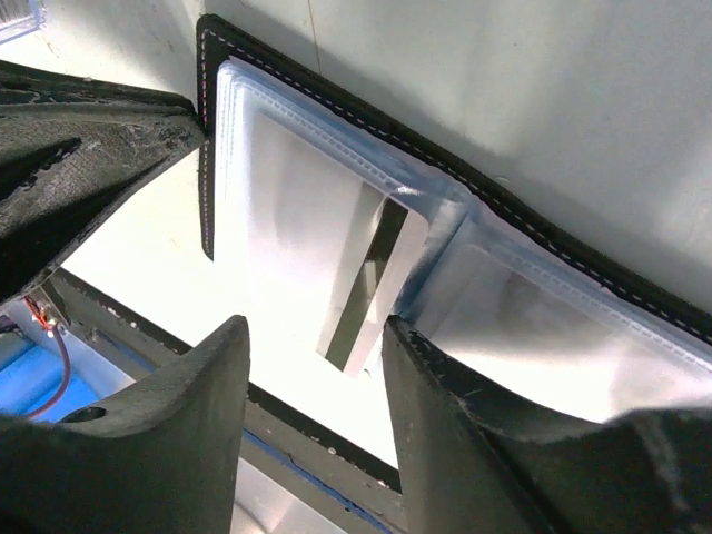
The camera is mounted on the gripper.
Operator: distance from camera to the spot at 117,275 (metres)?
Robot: 0.297 m
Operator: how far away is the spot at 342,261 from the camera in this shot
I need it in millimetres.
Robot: 140 mm
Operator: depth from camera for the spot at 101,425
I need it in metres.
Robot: 0.063 m
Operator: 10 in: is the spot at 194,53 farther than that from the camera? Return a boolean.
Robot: false
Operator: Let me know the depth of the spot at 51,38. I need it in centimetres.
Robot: 16.9 cm
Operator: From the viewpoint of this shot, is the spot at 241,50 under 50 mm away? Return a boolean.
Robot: false
